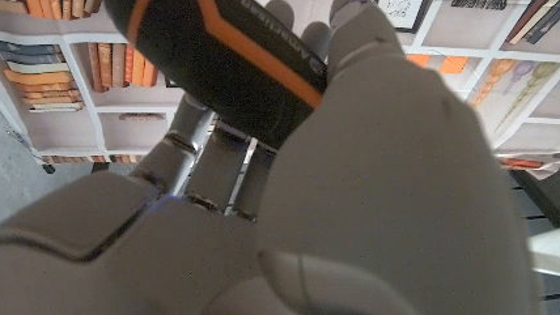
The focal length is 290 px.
what depth is point column 107, row 119 at
A. 39.9 cm
B. 62.6 cm
C. 98.1 cm
D. 153.7 cm
Answer: B
what depth is point column 11, row 33 at
A. 45.8 cm
B. 31.0 cm
Answer: A
what depth is point column 21, row 181 at
A. 83.0 cm
B. 53.6 cm
Answer: A
what depth is point column 60, row 97 at
A. 268.2 cm
B. 56.2 cm
C. 122.8 cm
D. 585.9 cm
Answer: B
what depth is point column 513, row 144 at
A. 87.2 cm
B. 48.0 cm
C. 288.4 cm
D. 158.6 cm
Answer: A
what depth is point column 158, row 124 at
A. 35.8 cm
B. 66.1 cm
C. 19.4 cm
Answer: B
